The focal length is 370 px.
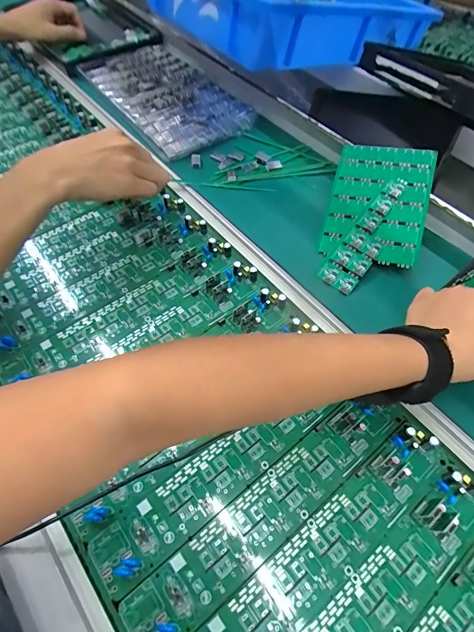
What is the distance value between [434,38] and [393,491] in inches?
35.95

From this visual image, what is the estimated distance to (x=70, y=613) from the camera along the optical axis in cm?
27.2

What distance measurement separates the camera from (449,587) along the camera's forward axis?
0.942 feet

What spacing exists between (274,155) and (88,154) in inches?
11.39

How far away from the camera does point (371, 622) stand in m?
0.276

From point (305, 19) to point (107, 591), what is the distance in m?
0.650

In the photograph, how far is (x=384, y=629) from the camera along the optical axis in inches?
10.75

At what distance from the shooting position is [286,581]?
0.941ft

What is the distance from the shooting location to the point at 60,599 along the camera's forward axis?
27.6cm

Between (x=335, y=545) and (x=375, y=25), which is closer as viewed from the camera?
(x=335, y=545)

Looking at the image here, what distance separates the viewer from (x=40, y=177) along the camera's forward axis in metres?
0.356

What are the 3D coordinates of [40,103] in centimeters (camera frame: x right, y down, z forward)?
(-40.3, -43.6, 76.4)

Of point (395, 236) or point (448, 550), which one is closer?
point (448, 550)

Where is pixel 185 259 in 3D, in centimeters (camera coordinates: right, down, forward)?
(-6.3, -6.9, 45.4)

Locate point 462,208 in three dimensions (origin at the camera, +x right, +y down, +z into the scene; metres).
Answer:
(0.426, -0.203, 0.702)

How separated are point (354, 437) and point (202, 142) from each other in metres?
0.477

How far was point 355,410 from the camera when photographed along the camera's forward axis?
359mm

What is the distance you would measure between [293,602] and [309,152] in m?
0.563

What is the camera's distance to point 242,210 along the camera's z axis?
540 mm

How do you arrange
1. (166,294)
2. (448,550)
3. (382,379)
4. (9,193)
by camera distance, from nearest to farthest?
1. (382,379)
2. (448,550)
3. (9,193)
4. (166,294)

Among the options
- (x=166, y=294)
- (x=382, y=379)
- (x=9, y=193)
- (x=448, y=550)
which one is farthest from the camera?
(x=166, y=294)

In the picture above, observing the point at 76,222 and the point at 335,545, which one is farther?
the point at 76,222

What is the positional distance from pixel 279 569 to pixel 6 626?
0.298 m
